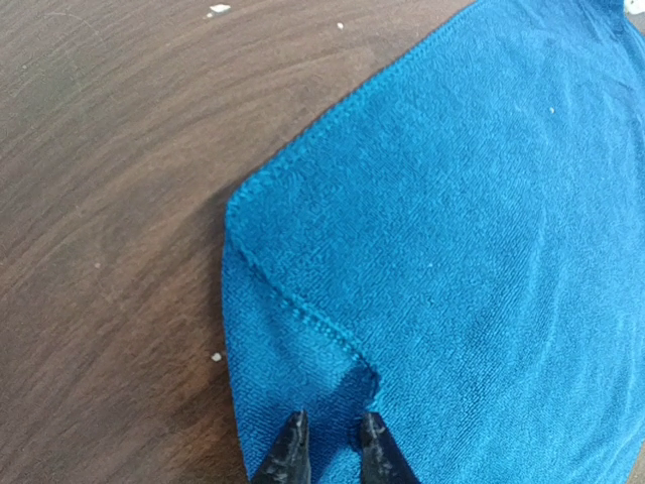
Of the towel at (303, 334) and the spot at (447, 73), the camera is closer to the towel at (303, 334).
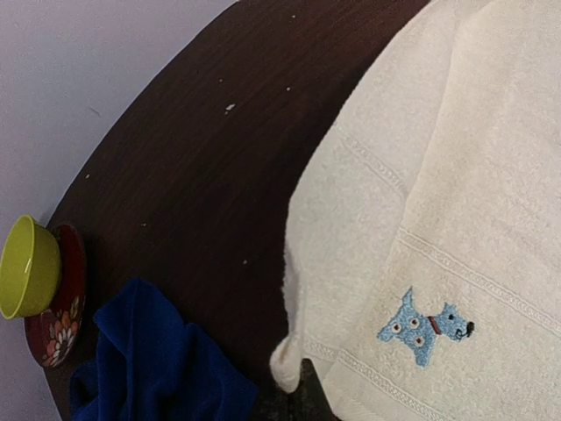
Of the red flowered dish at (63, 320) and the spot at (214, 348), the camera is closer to the spot at (214, 348).
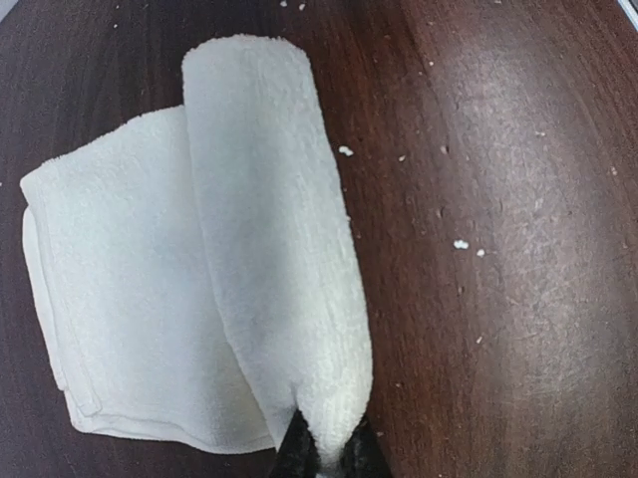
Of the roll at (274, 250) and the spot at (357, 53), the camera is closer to the roll at (274, 250).
